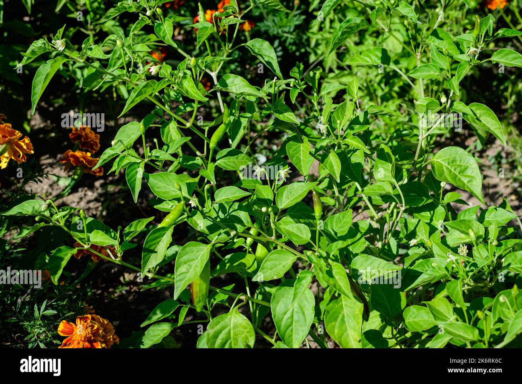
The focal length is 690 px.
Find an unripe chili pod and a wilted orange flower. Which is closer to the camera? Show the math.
Unripe chili pod: pixel (201, 288), depth ≈ 61.4 cm
Wilted orange flower: pixel (88, 333), depth ≈ 68.2 cm
Compare the depths: 61.4 < 68.2
Closer: unripe chili pod
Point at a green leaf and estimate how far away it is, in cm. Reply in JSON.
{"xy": [293, 309], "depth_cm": 58.7}
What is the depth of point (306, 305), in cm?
58.4
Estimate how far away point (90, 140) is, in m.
0.913
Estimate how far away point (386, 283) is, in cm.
62.5
